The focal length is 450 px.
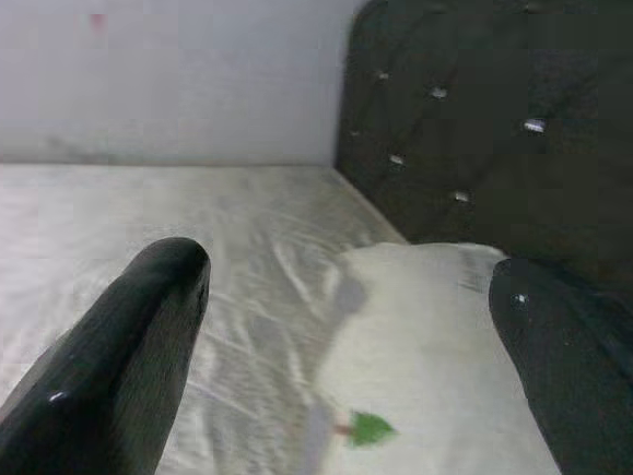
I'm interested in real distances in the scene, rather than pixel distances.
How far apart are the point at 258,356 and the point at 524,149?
20.32 inches

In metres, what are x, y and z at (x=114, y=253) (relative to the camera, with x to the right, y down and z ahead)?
(-0.382, 0.031, 0.848)

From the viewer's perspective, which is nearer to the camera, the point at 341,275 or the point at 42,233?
the point at 341,275

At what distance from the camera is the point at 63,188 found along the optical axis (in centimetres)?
106.2

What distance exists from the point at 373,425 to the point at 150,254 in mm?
374

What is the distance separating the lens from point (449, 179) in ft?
2.84

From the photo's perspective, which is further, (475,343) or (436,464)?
(475,343)

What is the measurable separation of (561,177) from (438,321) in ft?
0.99

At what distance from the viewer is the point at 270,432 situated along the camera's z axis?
1.772ft

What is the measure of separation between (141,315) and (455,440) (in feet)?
1.25

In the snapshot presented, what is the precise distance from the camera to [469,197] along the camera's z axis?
81.6cm

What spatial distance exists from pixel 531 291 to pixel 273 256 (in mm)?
826

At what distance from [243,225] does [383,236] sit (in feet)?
1.04

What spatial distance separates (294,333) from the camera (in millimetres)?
706

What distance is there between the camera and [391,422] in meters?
0.41

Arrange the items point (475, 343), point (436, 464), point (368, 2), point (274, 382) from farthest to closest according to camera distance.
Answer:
1. point (368, 2)
2. point (274, 382)
3. point (475, 343)
4. point (436, 464)

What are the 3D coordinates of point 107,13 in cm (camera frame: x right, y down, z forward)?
(-50.7, -54.5, 109.0)

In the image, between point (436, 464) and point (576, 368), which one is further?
point (436, 464)

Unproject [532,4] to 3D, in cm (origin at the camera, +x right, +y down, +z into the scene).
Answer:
(34.0, -36.5, 69.4)

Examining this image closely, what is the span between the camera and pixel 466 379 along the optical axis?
1.429 ft

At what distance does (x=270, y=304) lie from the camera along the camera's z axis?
76.5 centimetres

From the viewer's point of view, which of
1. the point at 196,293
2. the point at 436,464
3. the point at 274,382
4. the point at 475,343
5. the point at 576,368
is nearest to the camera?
the point at 576,368

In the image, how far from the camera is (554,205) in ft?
2.11
